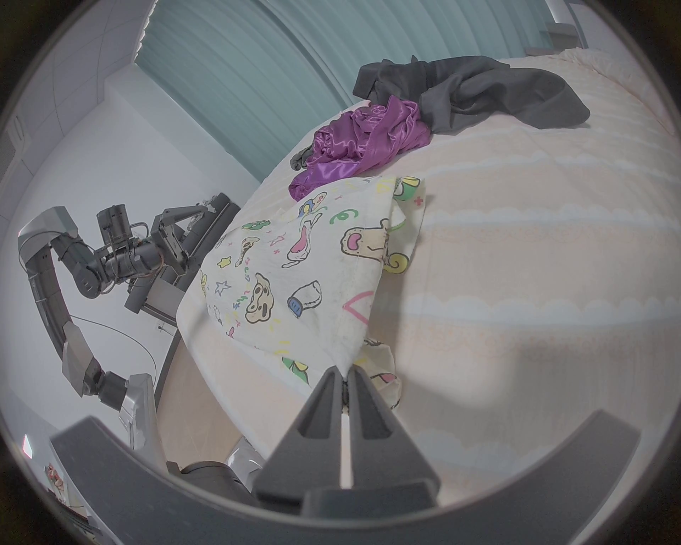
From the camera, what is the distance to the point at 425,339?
10.0cm

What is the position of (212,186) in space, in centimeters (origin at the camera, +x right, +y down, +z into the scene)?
(-149.9, -101.7, 177.2)

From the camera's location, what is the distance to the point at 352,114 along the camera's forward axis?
288 mm

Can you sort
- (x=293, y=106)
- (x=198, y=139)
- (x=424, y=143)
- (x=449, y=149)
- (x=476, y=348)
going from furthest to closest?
1. (x=198, y=139)
2. (x=293, y=106)
3. (x=424, y=143)
4. (x=449, y=149)
5. (x=476, y=348)

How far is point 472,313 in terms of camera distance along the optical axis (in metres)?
0.092

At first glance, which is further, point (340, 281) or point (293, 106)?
point (293, 106)

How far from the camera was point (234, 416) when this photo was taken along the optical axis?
145 mm

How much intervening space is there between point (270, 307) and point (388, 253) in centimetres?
10.3

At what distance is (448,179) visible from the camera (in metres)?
0.156

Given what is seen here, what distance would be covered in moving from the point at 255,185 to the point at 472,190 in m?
2.626

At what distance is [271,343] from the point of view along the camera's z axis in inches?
5.32

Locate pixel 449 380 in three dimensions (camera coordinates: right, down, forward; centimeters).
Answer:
(5.9, 5.7, 8.1)

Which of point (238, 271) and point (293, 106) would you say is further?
point (293, 106)

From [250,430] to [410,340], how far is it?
16.5 cm

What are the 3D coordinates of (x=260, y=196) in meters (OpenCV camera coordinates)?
(-0.310, -0.298, 0.648)

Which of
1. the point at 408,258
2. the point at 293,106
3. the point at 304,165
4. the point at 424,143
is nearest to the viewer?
the point at 408,258

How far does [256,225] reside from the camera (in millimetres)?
257

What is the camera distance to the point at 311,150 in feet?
1.288

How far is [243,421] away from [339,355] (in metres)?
0.150

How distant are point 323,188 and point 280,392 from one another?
8.15 inches

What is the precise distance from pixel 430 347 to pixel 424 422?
0.042 m

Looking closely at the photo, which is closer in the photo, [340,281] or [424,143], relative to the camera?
[340,281]

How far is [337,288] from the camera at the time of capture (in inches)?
4.24
